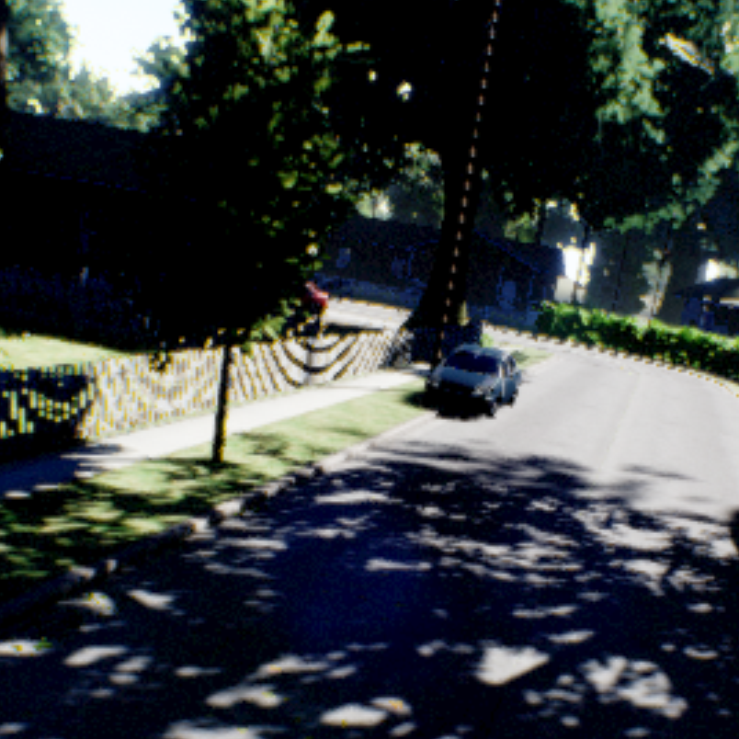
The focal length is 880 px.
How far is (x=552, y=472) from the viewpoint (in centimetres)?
1765

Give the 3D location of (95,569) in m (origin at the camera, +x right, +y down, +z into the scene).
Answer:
(-2.79, 2.13, 9.36)

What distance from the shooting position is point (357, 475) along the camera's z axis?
1524cm

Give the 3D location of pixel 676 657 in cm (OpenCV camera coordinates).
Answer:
(339, 319, 911)

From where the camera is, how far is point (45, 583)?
29.1ft

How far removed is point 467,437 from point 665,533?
666 cm

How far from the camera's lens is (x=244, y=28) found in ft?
43.9

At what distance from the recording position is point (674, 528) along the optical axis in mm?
14644

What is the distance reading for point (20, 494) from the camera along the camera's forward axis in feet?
37.6

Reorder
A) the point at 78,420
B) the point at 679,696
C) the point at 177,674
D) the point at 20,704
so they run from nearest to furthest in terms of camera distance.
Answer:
1. the point at 20,704
2. the point at 177,674
3. the point at 679,696
4. the point at 78,420

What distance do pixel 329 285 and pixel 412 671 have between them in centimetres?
5794

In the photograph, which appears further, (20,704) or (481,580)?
(481,580)

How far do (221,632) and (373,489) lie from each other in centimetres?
620

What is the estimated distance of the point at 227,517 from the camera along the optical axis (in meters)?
12.0

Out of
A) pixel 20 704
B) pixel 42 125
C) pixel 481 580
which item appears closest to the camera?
pixel 20 704

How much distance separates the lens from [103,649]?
788 centimetres

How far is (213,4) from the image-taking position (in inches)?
522

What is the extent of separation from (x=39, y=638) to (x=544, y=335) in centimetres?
5497

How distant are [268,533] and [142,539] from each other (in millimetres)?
1750

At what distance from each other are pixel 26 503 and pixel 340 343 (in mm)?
14648

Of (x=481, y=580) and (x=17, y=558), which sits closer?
(x=17, y=558)

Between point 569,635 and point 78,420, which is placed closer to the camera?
point 569,635

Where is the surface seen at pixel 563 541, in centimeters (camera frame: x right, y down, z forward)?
(298, 266, 1294)
